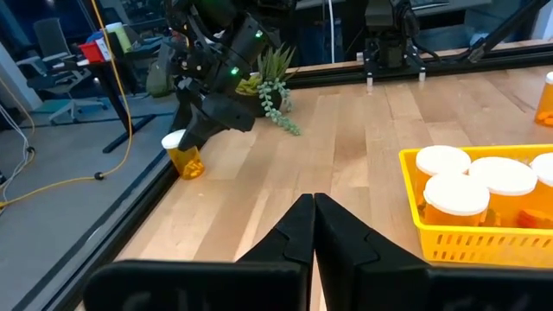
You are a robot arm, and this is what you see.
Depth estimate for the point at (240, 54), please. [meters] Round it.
0.38 meters, roughly.

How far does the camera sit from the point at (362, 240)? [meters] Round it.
Roughly 0.07 meters.

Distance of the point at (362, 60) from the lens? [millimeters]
I'd say 725 millimeters.

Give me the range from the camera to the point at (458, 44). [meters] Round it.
Approximately 0.88 meters.

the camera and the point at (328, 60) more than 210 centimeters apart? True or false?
False

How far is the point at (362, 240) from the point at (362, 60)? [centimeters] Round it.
Around 74 centimeters.

